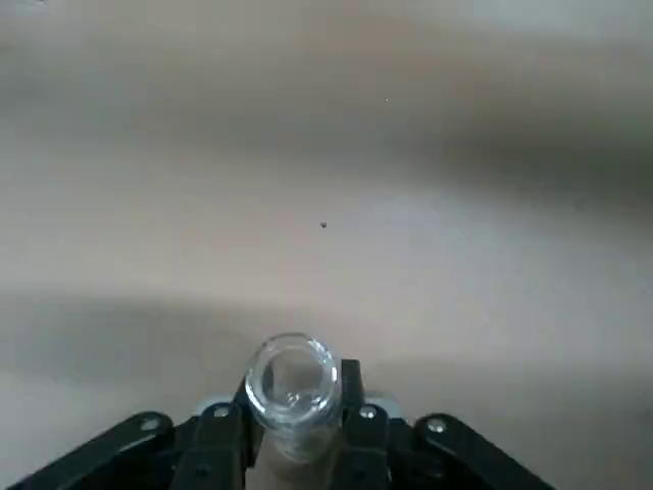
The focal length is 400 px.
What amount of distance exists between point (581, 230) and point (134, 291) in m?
0.243

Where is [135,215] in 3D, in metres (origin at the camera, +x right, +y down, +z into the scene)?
(-0.105, -0.019, 0.214)

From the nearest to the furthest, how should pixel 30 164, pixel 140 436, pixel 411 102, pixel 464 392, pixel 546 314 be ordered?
1. pixel 140 436
2. pixel 464 392
3. pixel 546 314
4. pixel 30 164
5. pixel 411 102

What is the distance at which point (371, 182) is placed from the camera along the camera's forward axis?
0.775ft

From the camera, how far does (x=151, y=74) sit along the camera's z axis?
28.1 centimetres

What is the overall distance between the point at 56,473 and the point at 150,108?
0.771 feet

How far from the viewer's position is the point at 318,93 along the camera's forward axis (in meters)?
0.280

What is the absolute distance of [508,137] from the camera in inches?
10.43

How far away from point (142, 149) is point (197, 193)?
5.2 cm

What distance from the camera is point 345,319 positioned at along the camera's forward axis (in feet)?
0.619

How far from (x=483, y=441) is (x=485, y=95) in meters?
0.263

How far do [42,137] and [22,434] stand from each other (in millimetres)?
176

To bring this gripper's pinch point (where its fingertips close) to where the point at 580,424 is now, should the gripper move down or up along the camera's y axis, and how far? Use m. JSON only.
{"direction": "down", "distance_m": 0.024}

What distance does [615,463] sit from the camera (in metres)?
0.160

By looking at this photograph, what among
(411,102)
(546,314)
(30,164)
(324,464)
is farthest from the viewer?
(411,102)

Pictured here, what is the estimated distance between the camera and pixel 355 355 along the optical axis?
17.9cm

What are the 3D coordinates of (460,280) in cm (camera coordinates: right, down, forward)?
(6.8, 1.5, 20.3)

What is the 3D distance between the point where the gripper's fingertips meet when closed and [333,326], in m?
0.036

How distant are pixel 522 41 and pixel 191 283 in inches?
13.10

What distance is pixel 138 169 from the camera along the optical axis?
23.2 centimetres

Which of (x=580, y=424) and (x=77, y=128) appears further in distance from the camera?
(x=77, y=128)

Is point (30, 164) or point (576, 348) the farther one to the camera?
point (30, 164)

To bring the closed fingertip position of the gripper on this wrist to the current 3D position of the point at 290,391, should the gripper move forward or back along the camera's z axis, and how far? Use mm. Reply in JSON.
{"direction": "back", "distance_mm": 30}

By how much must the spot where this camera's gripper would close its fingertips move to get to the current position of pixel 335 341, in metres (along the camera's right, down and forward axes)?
(0.011, -0.009, 0.026)

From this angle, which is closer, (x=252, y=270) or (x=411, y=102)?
(x=252, y=270)

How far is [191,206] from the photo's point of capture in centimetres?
22.0

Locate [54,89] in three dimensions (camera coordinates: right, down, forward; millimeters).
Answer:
(-186, -110, 267)
